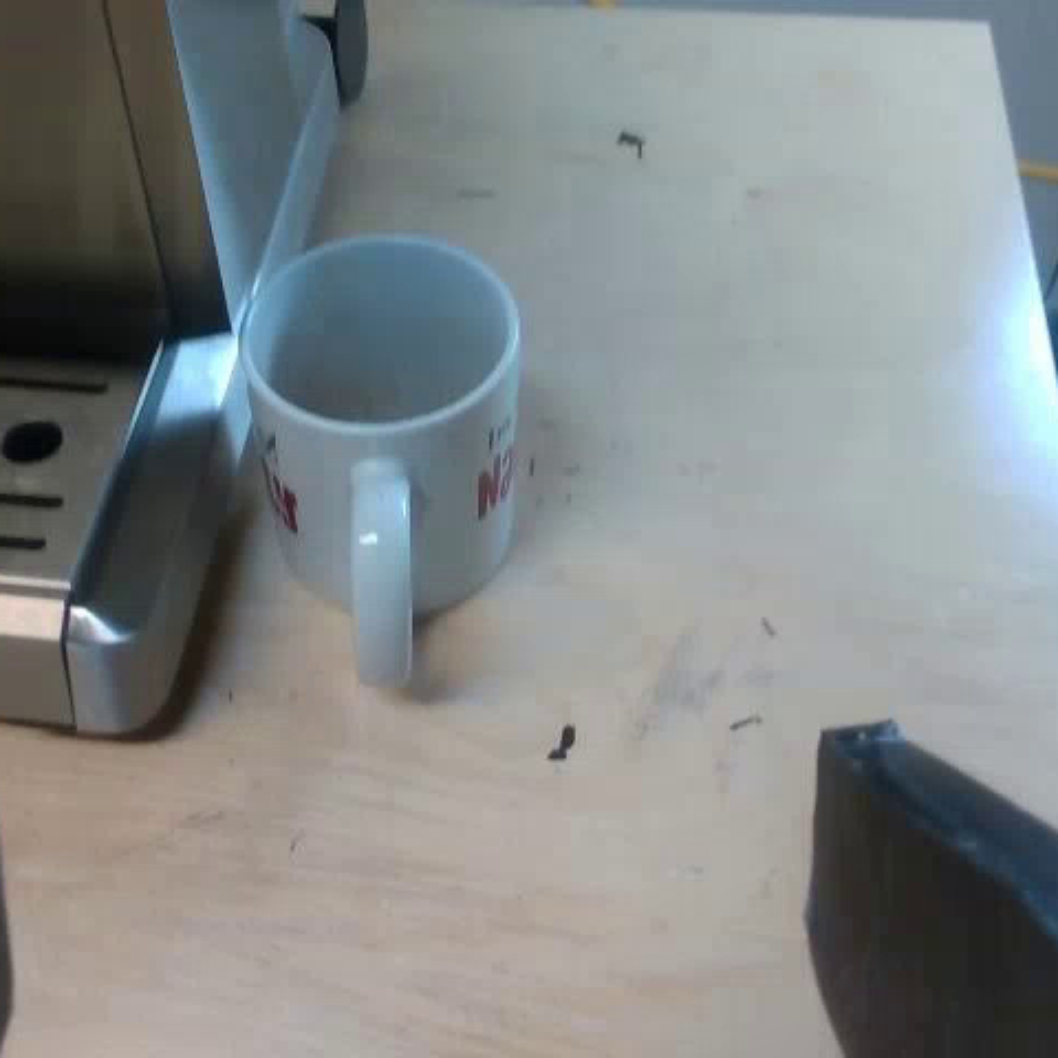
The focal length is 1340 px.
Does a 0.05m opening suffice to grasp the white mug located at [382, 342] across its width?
No
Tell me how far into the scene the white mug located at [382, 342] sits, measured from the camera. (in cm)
43cm
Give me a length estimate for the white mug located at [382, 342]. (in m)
0.14m
